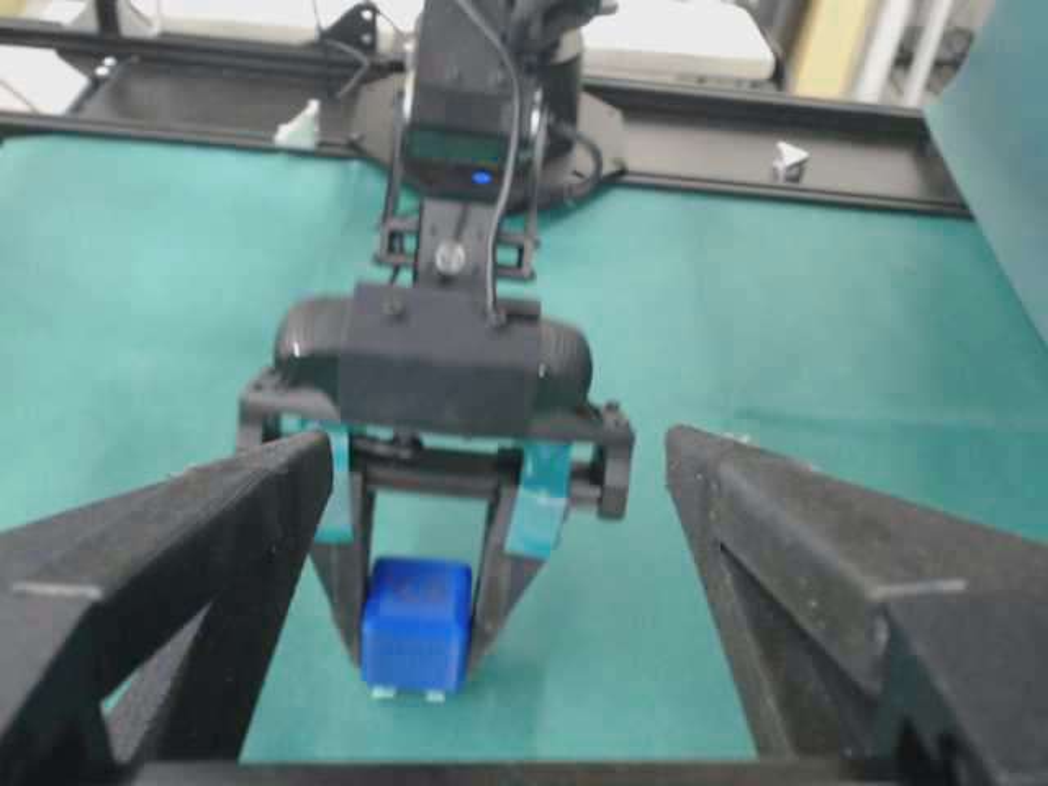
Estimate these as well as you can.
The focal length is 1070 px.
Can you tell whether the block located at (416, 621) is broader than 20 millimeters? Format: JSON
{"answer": true}
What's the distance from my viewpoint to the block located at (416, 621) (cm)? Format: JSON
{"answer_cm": 35.5}
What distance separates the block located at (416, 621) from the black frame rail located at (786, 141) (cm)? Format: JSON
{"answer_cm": 59.9}
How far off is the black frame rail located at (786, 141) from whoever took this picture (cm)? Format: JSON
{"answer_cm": 82.7}
